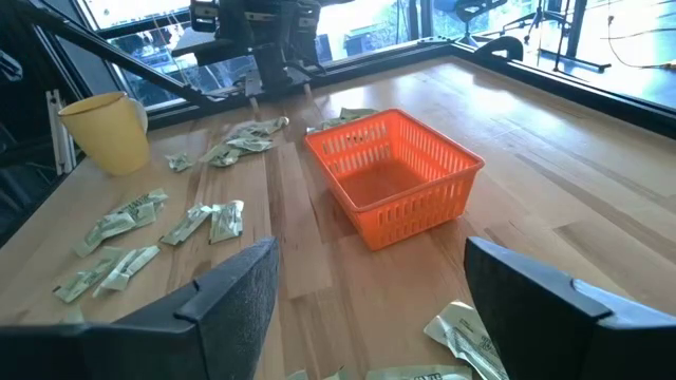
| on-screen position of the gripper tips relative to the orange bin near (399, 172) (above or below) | below |
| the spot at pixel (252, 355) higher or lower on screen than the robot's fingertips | lower |
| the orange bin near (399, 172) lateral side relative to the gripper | right |
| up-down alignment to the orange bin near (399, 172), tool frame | down: 0.06 meters |
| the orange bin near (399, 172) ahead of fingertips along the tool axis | 0.26 meters |
